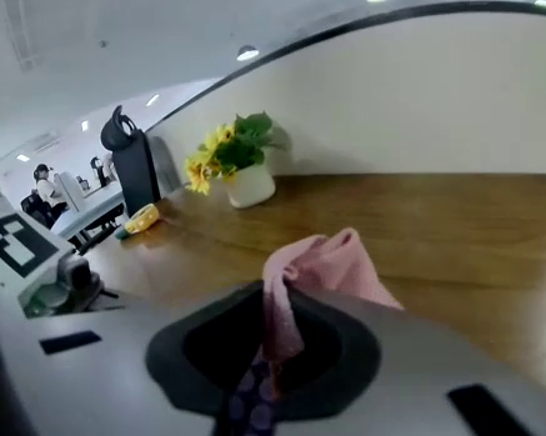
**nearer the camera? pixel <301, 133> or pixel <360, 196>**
Pixel <360, 196>.

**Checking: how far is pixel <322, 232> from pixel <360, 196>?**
Around 9.9 centimeters, point to point.

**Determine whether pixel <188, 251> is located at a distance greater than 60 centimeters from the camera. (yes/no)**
No

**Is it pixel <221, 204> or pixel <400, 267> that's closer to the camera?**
Pixel <400, 267>.

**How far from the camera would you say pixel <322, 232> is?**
About 25.8 centimeters from the camera.

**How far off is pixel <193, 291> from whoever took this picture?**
24.2 centimeters.

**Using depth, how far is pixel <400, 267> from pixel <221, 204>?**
They're about 37.4 centimeters apart.

